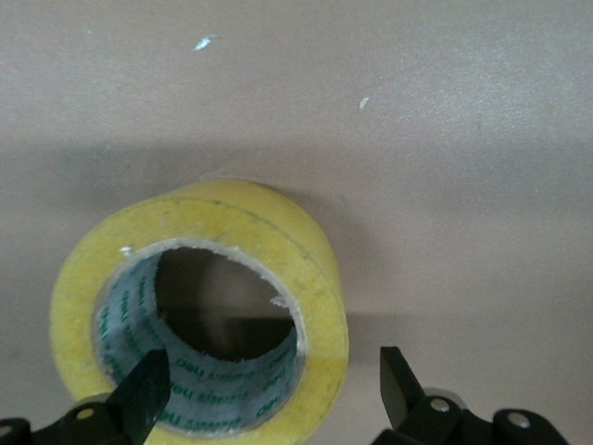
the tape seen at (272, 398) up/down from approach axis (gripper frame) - 9 mm down
